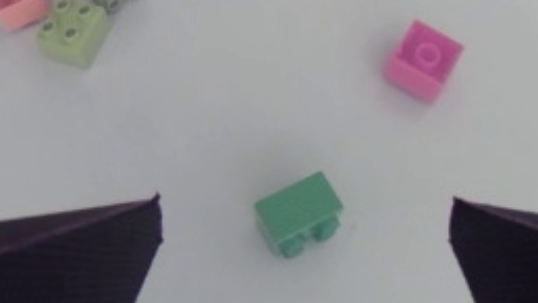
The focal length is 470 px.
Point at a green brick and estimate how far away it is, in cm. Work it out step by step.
Pixel: (302, 216)
Opposite edges: (262, 235), (337, 198)
Size in pixels = √((337 - 262)² + (235 - 198)²) = 84 px
Physical size ≈ 3.3 cm
Distance = focal length × physical size / size in pixels = 470 × 3.3 / 84 = 18.5 cm
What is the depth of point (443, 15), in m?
0.284
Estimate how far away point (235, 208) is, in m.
0.213
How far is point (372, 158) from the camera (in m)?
0.232
